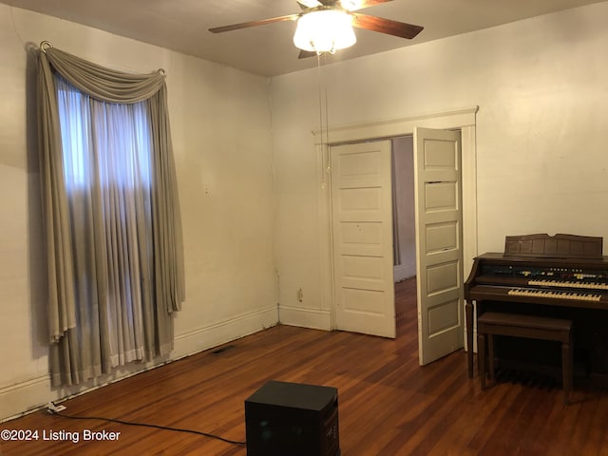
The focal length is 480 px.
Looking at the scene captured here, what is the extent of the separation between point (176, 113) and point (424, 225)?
237cm

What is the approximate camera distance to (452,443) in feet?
8.79

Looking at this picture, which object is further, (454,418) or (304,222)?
(304,222)

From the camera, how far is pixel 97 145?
358cm

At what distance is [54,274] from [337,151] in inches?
113

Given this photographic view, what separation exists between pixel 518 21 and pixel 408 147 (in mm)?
4579

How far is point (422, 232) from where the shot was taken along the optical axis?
3.85m

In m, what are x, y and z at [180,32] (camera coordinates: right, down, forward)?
(-0.99, -1.56, 3.84)

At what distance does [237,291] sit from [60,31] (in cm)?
275

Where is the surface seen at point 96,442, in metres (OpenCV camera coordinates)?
(-1.24, 1.28, 2.88)

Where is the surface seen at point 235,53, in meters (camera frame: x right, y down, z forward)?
(-0.63, -1.61, 4.43)

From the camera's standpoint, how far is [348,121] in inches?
190

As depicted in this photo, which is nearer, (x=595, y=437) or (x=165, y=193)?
(x=595, y=437)

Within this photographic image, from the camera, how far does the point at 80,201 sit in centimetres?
347

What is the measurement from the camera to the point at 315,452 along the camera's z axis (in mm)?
2271

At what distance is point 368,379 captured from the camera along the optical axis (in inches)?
145

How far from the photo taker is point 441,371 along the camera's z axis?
3768mm

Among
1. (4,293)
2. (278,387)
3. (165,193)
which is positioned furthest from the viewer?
(165,193)

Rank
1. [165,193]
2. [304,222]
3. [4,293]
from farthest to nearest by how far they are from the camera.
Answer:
[304,222] → [165,193] → [4,293]

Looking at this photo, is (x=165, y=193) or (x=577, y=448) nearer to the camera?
(x=577, y=448)

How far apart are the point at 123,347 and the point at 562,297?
10.5ft

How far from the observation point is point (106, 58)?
377 centimetres

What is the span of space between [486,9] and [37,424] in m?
4.27
